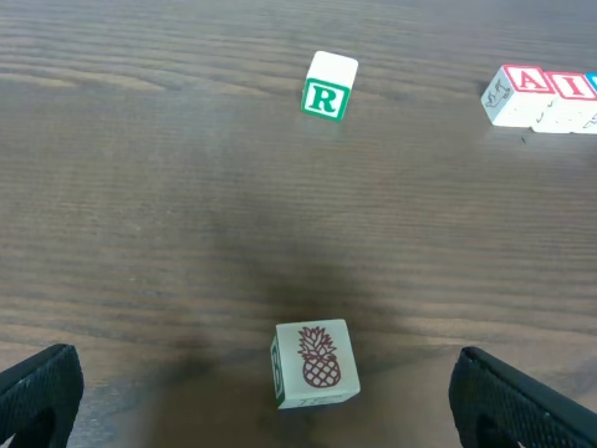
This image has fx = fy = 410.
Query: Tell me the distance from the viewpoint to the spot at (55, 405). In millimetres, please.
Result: 82 mm.
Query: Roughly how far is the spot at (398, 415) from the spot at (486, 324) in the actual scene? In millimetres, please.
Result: 69 mm.
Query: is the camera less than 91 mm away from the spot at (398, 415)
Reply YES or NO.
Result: NO.
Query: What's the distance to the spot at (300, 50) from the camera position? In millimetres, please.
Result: 321 mm.
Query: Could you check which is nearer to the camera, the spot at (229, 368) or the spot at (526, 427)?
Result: The spot at (526, 427).
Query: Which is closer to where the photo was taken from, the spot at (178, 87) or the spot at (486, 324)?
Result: The spot at (486, 324).
